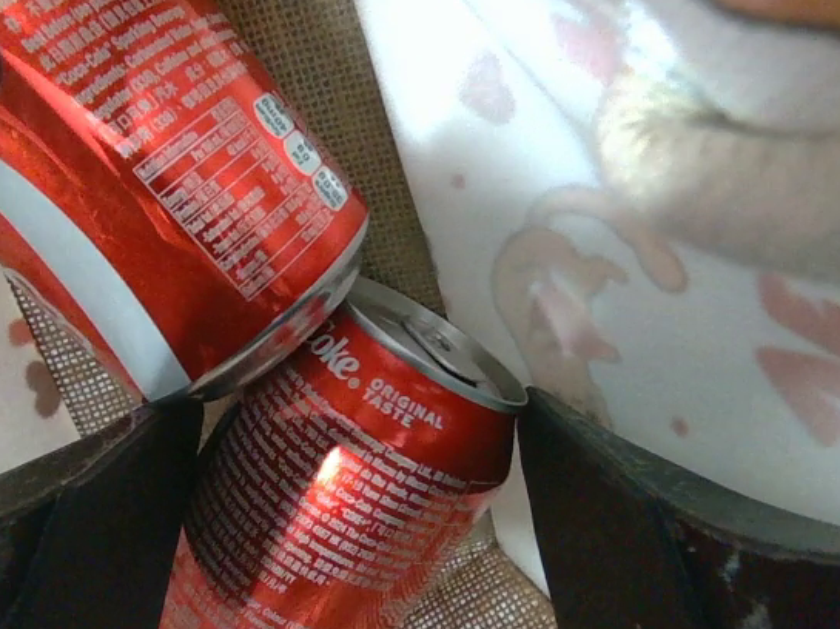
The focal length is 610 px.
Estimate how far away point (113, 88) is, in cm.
8.9
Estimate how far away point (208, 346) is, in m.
0.096
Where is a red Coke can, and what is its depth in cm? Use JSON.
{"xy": [358, 460], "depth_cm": 10.8}
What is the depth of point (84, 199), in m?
0.089
